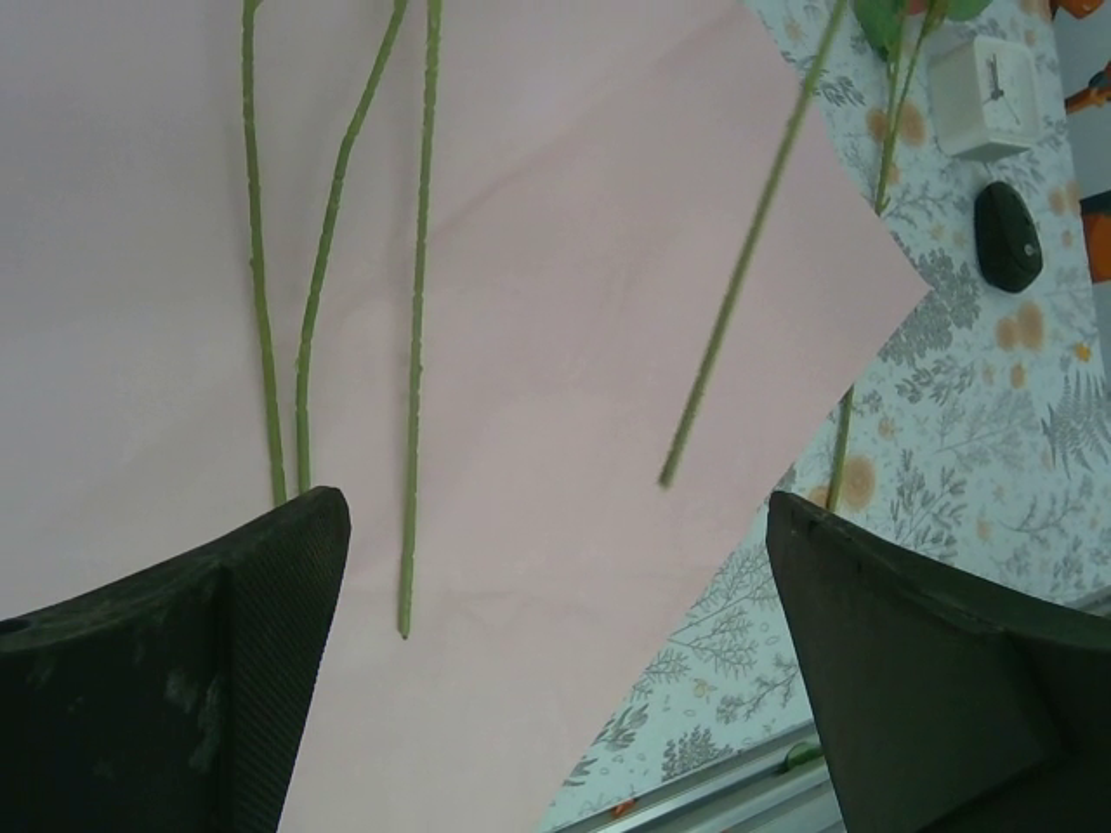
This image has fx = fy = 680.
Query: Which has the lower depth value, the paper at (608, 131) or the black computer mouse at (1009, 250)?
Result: The paper
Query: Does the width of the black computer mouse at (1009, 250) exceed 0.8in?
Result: Yep
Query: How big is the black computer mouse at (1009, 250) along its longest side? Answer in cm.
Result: 9.7cm
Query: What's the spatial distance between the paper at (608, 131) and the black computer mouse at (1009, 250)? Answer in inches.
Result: 15.0in
